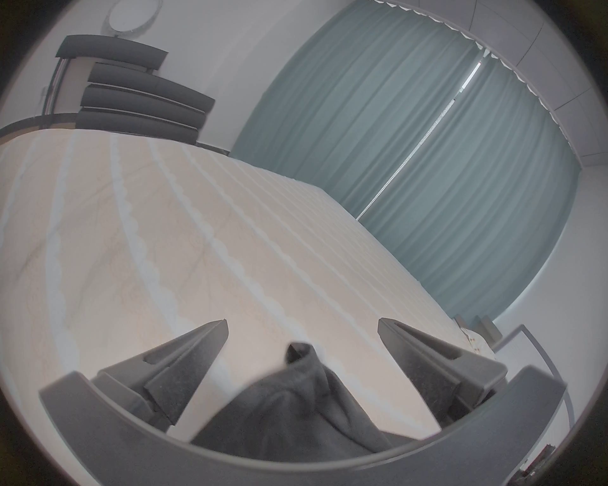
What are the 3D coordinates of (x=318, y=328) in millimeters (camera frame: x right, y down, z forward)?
(16, 93, 166)

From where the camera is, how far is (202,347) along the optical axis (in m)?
0.06

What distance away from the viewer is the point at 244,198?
0.952 ft

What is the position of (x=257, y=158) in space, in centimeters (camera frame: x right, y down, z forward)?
(-50.8, -94.6, 167.8)

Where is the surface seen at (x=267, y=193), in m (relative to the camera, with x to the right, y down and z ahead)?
(-0.088, -0.121, 0.384)

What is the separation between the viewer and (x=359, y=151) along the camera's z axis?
120.9cm

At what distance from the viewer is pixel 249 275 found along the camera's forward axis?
0.541ft

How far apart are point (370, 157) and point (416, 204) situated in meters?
0.52

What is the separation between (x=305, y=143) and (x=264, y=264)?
1.55 metres

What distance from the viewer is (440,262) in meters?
1.08

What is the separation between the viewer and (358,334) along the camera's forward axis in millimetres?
196

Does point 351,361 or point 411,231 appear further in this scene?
point 411,231

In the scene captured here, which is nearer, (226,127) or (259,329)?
(259,329)

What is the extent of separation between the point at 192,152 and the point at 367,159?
1270mm

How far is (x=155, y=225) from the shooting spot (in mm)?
129

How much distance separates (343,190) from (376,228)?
16.36 inches

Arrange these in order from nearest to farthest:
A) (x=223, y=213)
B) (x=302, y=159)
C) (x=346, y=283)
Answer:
(x=223, y=213) < (x=346, y=283) < (x=302, y=159)

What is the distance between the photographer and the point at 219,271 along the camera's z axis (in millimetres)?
145

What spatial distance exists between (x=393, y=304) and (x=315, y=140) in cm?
148.7

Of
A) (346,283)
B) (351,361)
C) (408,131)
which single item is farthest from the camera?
(408,131)

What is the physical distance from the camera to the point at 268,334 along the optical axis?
5.00 inches

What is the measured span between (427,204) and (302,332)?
4.487 ft
